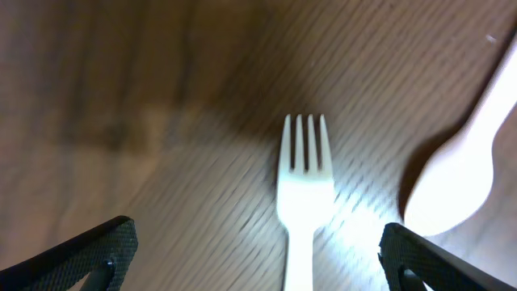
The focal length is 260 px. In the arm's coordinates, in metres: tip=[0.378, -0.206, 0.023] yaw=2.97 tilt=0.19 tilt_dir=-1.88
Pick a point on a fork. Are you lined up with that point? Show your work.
Fork: at (305, 194)
Spot straight below the gripper: (254, 198)
Error right in the image ≈ 0.024 m
Error up in the image ≈ 0.004 m
Image right, in the arm's axes = (cos(yaw), sin(yaw)) = (cos(2.97), sin(2.97)) = (-0.985, 0.171)
Image up, in the arm's axes = (-sin(yaw), cos(yaw)) = (-0.171, -0.985)
Move = error right · image right + error up · image up = 0.024 · (-0.985, 0.171) + 0.004 · (-0.171, -0.985) = (-0.024, 0.000) m
Goal = tip + move = (0.378, -0.206) + (-0.024, 0.000) = (0.354, -0.206) m
Distance to move = √((-0.024)² + 0.000²) = 0.024 m
Lined up (within 0.02 m)? 0.024 ≥ 0.02, so no
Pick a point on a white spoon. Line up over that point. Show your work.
White spoon: at (451, 190)
Spot straight below the gripper: (254, 198)
Error right in the image ≈ 0.092 m
Error up in the image ≈ 0.007 m
Image right, in the arm's axes = (cos(yaw), sin(yaw)) = (cos(2.97), sin(2.97)) = (-0.985, 0.171)
Image up, in the arm's axes = (-sin(yaw), cos(yaw)) = (-0.171, -0.985)
Move = error right · image right + error up · image up = 0.092 · (-0.985, 0.171) + 0.007 · (-0.171, -0.985) = (-0.092, 0.009) m
Goal = tip + move = (0.378, -0.206) + (-0.092, 0.009) = (0.286, -0.197) m
Distance to move = √((-0.092)² + 0.009²) = 0.092 m
Lined up before moving (within 0.02 m)? 0.092 ≥ 0.02, so no
